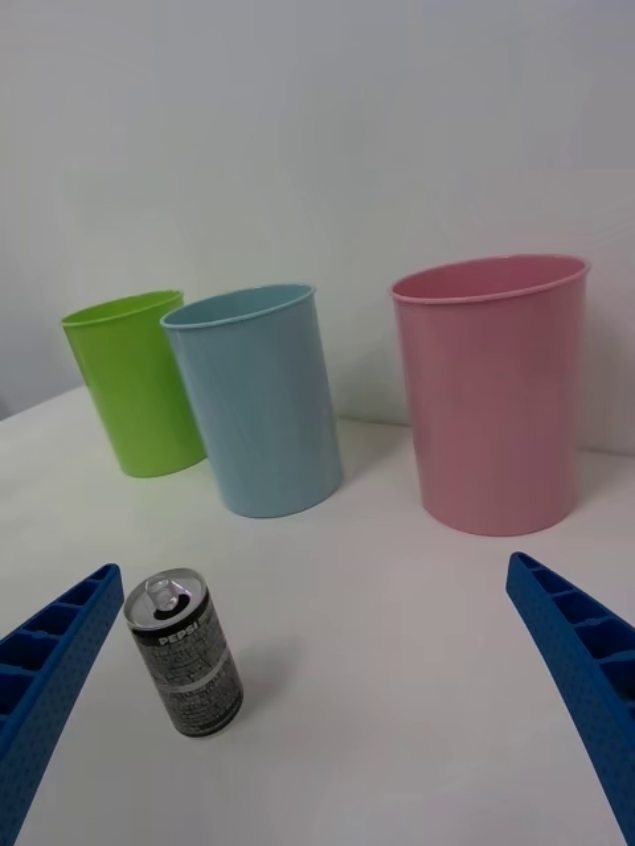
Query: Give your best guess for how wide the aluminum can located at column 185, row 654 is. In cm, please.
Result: around 5.1 cm
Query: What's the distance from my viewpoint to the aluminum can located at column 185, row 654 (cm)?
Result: around 31.5 cm
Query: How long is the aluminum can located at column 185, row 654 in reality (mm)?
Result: around 115 mm
